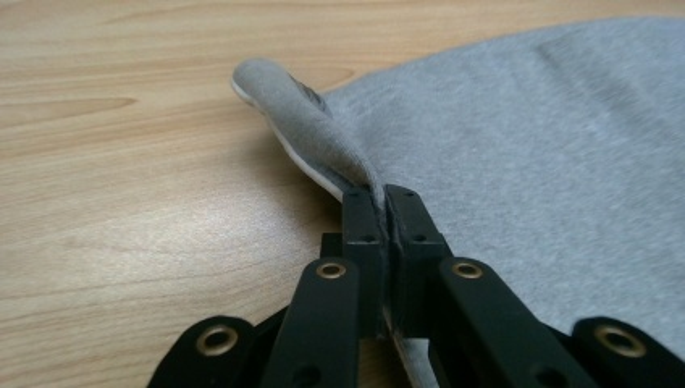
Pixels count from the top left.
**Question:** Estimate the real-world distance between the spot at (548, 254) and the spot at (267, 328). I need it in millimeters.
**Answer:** ~112mm.

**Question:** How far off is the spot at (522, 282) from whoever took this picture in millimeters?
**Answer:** ~120mm.

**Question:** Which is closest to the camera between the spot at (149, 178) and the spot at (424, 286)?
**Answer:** The spot at (424, 286).

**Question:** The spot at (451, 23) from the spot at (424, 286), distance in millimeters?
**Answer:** ~175mm.

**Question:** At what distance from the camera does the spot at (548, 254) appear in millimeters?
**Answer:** ~131mm.

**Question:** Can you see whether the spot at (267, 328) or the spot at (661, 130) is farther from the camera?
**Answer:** The spot at (661, 130).

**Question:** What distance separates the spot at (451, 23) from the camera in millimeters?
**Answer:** ~200mm.

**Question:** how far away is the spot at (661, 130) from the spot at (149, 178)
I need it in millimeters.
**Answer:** ~243mm.

